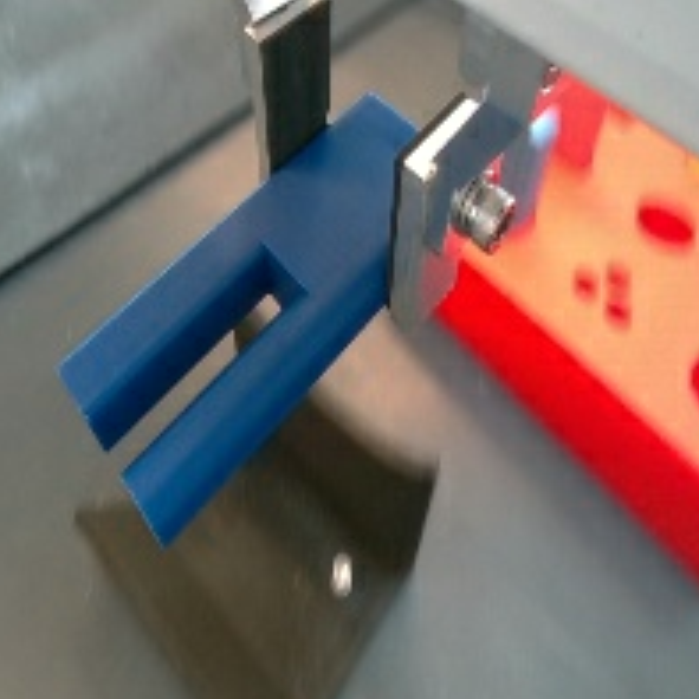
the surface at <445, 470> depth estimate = 12.1 inches
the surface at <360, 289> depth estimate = 5.3 inches
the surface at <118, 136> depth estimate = 15.7 inches
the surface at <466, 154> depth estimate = 4.5 inches
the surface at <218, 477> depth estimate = 4.7 inches
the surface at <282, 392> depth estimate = 4.9 inches
